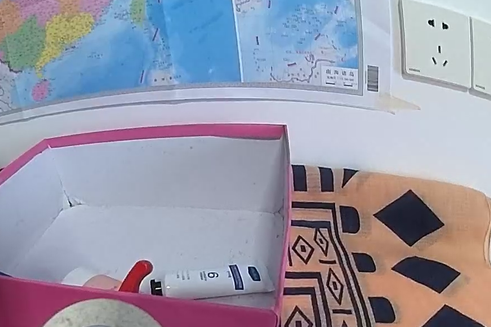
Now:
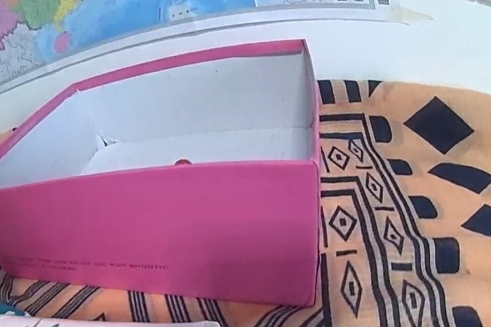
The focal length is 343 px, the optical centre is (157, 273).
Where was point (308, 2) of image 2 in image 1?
[295, 82]
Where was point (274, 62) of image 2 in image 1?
[251, 145]
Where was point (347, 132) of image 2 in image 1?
[315, 220]
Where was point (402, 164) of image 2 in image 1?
[366, 259]
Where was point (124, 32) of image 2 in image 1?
[104, 90]
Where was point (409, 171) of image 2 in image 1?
[372, 267]
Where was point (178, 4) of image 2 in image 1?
[163, 68]
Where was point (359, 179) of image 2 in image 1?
[320, 275]
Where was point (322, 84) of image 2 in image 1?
[296, 170]
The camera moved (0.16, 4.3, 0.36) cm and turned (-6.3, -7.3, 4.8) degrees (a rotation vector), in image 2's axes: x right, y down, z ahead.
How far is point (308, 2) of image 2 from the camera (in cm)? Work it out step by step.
Same point in image 1: (295, 82)
Lens distortion: too large to triangulate
Depth ≈ 24.8 cm
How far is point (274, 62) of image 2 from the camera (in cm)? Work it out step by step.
Same point in image 1: (251, 145)
Lens distortion: too large to triangulate
Depth ≈ 28.5 cm
